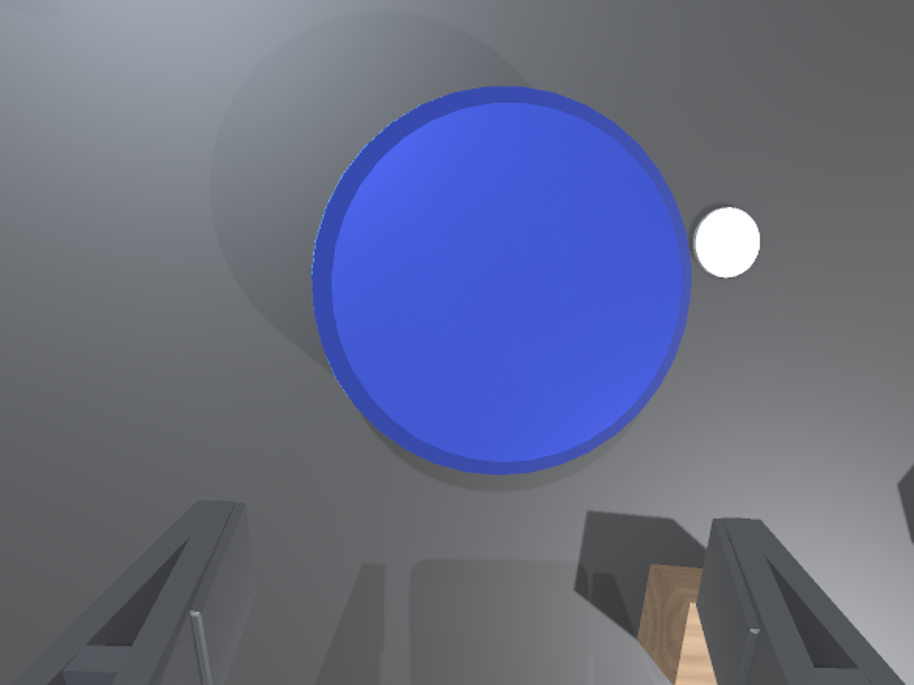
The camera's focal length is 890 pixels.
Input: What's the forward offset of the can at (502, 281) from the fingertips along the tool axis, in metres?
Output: 0.099
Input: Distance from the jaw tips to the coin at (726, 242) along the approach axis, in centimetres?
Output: 14.5
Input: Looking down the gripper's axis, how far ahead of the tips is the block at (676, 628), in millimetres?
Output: 89
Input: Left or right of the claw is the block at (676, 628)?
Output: right
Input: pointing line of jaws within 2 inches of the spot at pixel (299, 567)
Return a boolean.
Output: false
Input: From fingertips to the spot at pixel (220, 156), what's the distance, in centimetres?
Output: 14.5
